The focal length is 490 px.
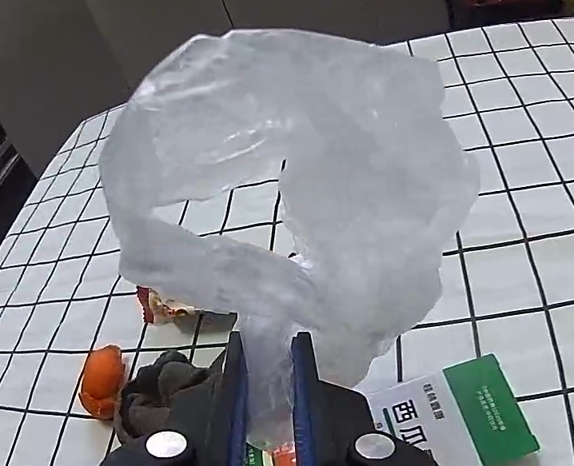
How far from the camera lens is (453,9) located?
0.99 metres

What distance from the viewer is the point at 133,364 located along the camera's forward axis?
0.28 meters

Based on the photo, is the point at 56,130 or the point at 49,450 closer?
the point at 49,450

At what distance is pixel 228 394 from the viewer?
94mm

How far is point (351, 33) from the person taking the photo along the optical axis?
113.6 cm

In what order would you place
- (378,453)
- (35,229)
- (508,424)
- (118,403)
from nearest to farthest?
1. (378,453)
2. (508,424)
3. (118,403)
4. (35,229)

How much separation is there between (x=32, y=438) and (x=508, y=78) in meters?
0.45

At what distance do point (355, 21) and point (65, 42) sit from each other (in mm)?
700

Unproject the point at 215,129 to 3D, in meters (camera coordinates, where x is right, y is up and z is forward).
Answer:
(-0.018, 0.027, 0.125)

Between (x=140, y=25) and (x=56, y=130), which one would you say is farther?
(x=140, y=25)

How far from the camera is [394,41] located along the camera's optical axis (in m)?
1.14

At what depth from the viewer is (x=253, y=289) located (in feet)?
0.41

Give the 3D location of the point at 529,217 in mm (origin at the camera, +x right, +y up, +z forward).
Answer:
(144, 9, 267)

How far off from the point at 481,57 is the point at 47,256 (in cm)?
42.9

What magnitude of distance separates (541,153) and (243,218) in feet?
0.70

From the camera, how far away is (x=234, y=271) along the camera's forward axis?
0.13 m

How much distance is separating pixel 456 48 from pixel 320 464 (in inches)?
17.39

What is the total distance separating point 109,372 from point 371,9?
3.537 feet

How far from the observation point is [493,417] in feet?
0.56

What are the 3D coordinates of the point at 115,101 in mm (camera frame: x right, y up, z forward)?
(-454, 353, 1223)

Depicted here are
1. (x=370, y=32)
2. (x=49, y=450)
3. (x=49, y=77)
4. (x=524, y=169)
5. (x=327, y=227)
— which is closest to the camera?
(x=327, y=227)

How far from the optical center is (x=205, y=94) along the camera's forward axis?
0.12 meters

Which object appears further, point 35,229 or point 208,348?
point 35,229
